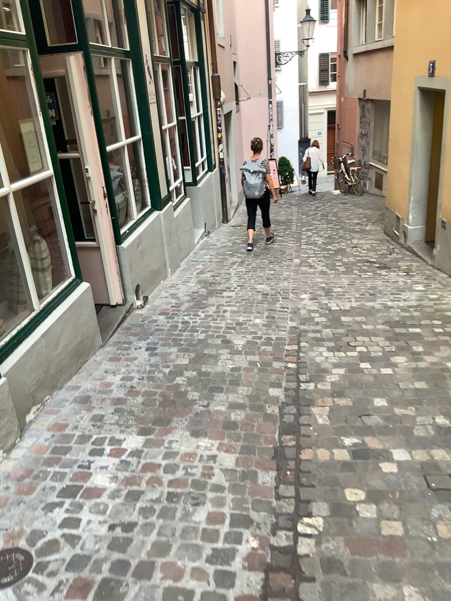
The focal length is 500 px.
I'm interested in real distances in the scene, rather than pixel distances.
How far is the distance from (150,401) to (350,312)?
214cm

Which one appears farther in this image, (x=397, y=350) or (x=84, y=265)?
(x=84, y=265)

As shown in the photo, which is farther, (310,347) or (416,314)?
(416,314)

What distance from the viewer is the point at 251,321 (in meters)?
4.18

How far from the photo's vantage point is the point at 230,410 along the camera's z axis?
2.84 metres

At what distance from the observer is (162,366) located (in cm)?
339

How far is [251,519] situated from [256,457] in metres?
0.41

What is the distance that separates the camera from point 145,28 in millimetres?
4910

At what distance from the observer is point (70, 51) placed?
11.8 ft

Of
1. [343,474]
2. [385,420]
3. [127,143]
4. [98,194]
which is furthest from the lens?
[127,143]

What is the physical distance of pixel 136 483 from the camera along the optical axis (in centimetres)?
222

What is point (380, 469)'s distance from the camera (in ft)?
7.48

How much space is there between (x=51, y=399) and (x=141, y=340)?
101 cm

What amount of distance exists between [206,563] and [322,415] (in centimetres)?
117

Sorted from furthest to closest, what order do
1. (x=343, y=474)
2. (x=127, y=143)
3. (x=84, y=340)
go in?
(x=127, y=143) → (x=84, y=340) → (x=343, y=474)

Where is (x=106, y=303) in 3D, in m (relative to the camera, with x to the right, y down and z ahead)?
(-1.06, 0.08, 4.47)

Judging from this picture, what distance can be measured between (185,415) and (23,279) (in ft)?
4.35

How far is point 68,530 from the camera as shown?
76.6 inches

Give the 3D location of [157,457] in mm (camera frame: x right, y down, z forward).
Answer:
(-324, 791, 2408)

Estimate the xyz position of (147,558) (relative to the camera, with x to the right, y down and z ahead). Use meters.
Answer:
(-0.28, 0.96, 1.81)

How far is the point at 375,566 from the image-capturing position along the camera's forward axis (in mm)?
1779

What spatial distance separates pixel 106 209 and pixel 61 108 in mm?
991
